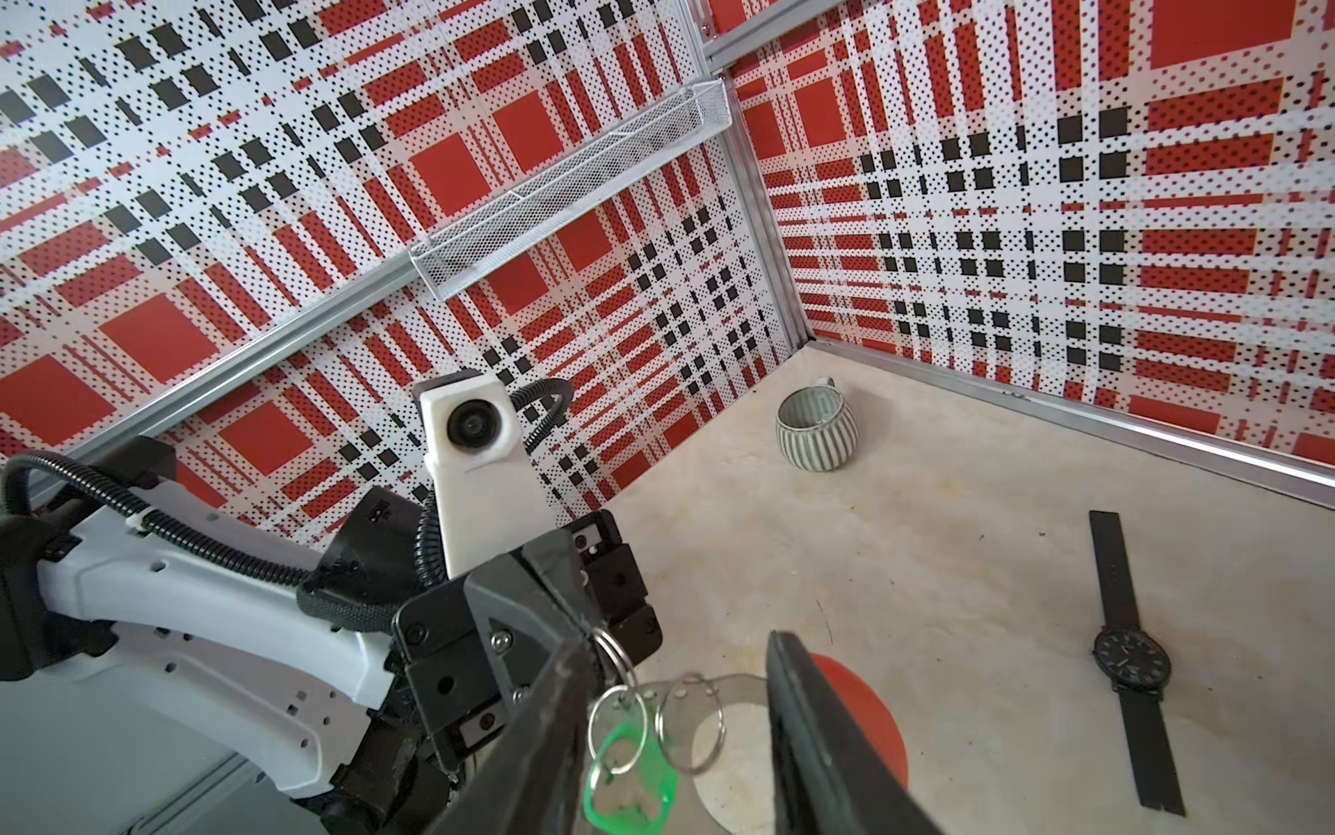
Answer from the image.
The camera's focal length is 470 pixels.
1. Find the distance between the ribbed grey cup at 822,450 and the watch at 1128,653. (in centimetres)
30.5cm.
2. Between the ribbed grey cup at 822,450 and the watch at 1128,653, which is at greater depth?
The ribbed grey cup.
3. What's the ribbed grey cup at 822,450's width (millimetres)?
95mm.
